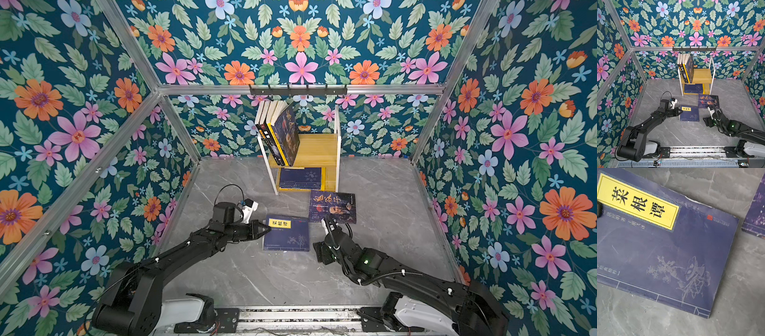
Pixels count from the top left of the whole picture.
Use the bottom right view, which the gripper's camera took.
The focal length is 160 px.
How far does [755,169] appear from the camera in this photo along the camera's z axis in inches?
10.69

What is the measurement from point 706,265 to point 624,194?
0.417ft

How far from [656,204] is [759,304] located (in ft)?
0.58

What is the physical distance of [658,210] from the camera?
0.22 metres

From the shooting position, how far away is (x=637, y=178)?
0.730ft

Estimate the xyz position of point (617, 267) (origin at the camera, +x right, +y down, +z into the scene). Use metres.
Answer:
(-0.074, 0.019, 0.227)

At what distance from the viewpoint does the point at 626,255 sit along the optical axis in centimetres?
22.6

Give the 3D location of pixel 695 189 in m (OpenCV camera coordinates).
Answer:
(0.031, -0.109, 0.311)

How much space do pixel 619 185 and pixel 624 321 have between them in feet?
0.57

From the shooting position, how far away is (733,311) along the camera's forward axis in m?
0.19

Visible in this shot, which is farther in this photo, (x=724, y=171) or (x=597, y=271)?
(x=724, y=171)

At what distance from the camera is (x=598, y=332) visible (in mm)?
273

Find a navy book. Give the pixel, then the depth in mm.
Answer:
(648,247), 222 mm

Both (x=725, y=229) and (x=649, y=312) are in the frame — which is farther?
(x=649, y=312)

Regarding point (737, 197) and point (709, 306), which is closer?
point (709, 306)

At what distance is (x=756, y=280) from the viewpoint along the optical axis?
19.6 cm

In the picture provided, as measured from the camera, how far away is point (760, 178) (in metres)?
0.26

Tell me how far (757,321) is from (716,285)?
6.7cm
